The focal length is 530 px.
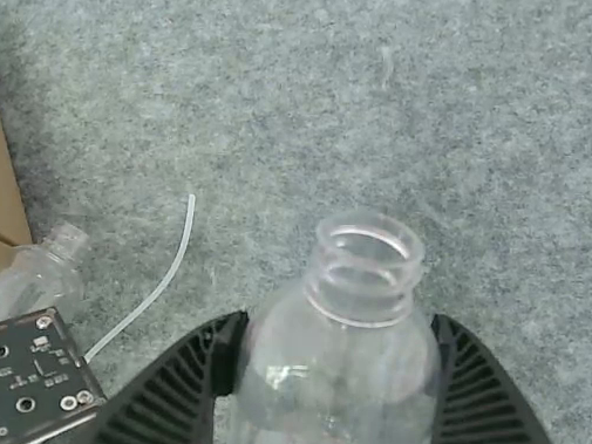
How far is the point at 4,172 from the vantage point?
28.6cm

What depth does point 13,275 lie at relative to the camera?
0.275 meters

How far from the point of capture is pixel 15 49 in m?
0.338

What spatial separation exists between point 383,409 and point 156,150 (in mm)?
231

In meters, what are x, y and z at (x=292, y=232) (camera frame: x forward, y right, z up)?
(0.281, -0.002, -0.006)

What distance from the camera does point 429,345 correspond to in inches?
4.59

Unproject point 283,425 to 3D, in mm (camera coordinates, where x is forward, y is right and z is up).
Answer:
(117, -3, -46)

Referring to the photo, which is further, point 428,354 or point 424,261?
point 424,261

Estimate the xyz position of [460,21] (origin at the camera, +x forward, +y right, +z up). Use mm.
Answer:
(329, 101, 123)

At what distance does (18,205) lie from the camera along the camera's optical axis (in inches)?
11.34

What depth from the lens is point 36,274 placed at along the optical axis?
10.85 inches

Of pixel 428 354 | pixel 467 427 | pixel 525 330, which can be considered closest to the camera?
pixel 467 427

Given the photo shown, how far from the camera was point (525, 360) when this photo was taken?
0.249 metres

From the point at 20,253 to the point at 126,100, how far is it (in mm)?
107

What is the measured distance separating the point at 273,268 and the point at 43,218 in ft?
0.423

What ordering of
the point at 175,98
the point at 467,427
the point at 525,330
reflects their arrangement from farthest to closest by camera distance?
1. the point at 175,98
2. the point at 525,330
3. the point at 467,427

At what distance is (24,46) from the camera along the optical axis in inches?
13.35

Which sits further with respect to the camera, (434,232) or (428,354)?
(434,232)

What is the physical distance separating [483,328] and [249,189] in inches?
5.61

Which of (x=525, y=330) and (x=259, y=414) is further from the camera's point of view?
(x=525, y=330)

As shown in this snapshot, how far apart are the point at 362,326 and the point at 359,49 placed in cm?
24.7

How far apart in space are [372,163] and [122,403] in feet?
0.725

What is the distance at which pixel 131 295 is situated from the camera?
273 mm
